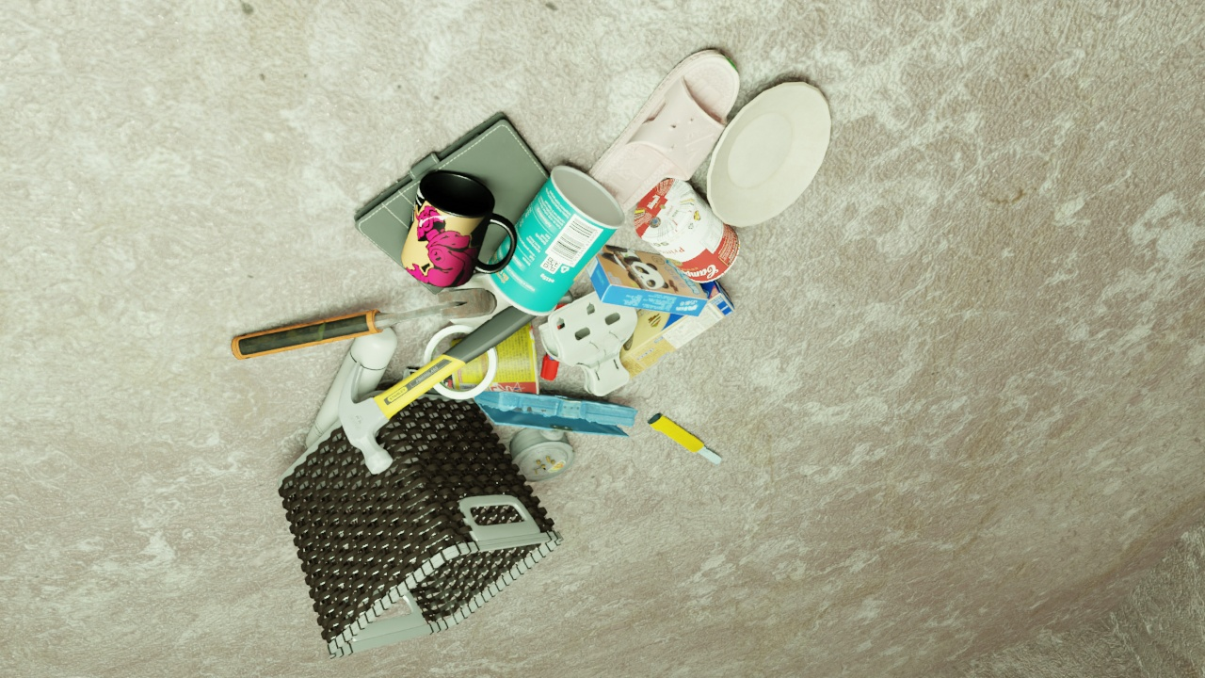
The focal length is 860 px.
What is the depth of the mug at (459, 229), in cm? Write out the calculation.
Opposite edges: (450, 171), (450, 287)
True size ~ 12.8 cm
Apparent size = 287 - 171 = 116 px
Distance from the camera = focal length * true size / apparent size = 860 * 12.8 / 116 = 94.9 cm
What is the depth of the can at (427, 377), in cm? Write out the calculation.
Opposite edges: (402, 382), (453, 371)
True size ~ 7.2 cm
Apparent size = sqrt((453 - 402)**2 + (382 - 371)**2) = 52 px
Distance from the camera = focal length * true size / apparent size = 860 * 7.2 / 52 = 119.1 cm
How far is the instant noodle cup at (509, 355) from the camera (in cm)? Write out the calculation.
Opposite edges: (447, 380), (539, 380)
True size ~ 12.4 cm
Apparent size = 539 - 447 = 92 px
Distance from the camera = focal length * true size / apparent size = 860 * 12.4 / 92 = 115.9 cm
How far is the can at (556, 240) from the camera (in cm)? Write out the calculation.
Opposite edges: (599, 182), (504, 299)
True size ~ 17.4 cm
Apparent size = sqrt((599 - 504)**2 + (299 - 182)**2) = 151 px
Distance from the camera = focal length * true size / apparent size = 860 * 17.4 / 151 = 99.1 cm
